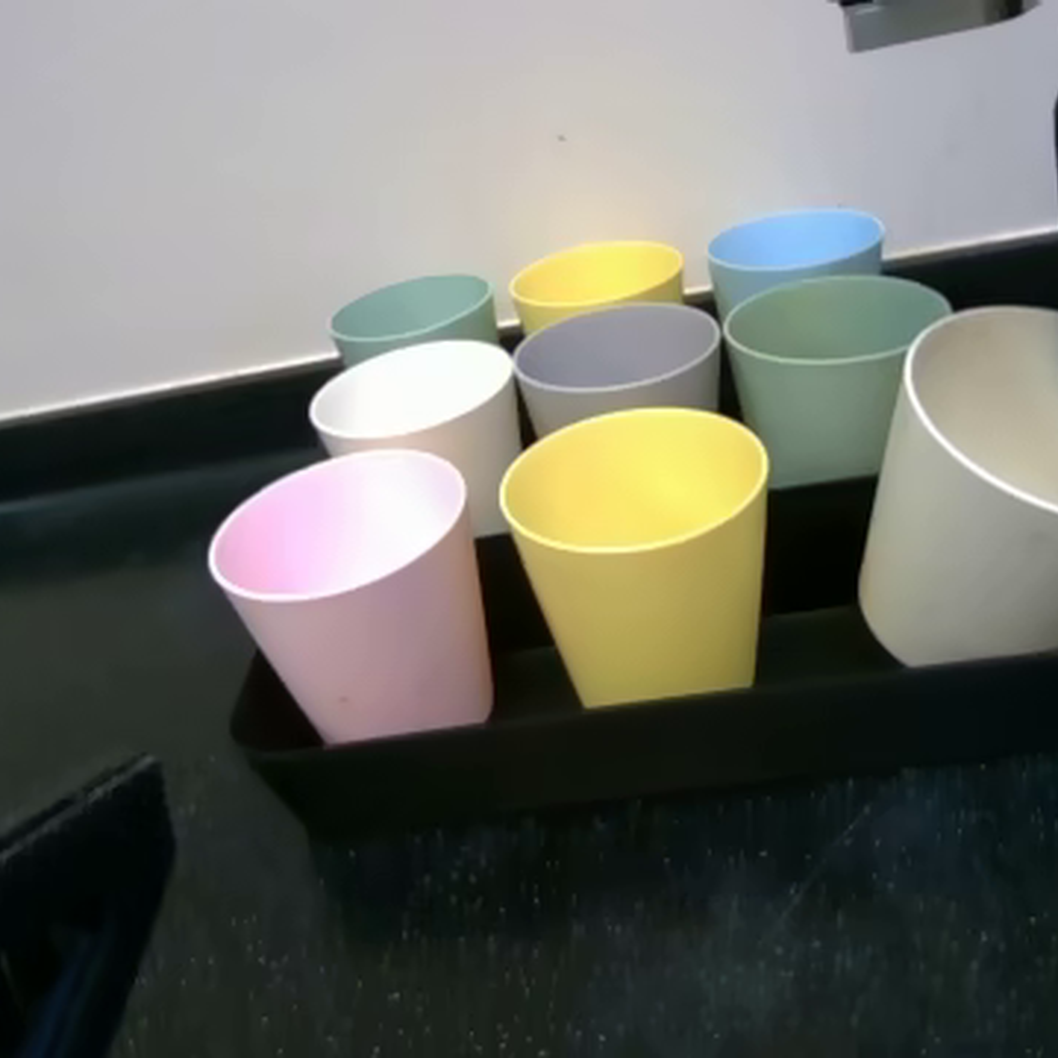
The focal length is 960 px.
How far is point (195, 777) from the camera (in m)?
0.321
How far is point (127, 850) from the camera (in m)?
0.096
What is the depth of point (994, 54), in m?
0.424
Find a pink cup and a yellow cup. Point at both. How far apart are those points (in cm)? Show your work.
Pink cup: pixel (386, 618), depth ≈ 25.6 cm
Yellow cup: pixel (633, 495), depth ≈ 29.9 cm
Gap in the image plane ≈ 7.7 cm
Depth gap = 29.9 - 25.6 = 4.3 cm
Total distance = √(gap in the image plane² + depth gap²) = √(7.7² + 4.3²) = 8.8 cm
